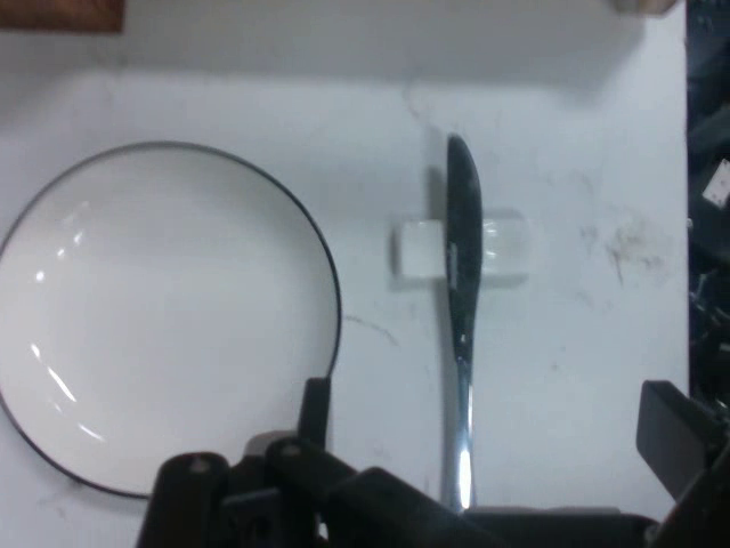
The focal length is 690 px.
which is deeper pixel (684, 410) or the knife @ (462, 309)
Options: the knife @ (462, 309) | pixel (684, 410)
the knife @ (462, 309)
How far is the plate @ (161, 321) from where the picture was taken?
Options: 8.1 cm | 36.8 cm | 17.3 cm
36.8 cm
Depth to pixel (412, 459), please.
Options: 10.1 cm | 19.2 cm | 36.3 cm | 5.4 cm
36.3 cm
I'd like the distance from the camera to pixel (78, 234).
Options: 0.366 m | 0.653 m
0.366 m
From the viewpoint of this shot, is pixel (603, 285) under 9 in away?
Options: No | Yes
No
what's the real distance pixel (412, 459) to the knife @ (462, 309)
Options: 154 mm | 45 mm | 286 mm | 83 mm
83 mm
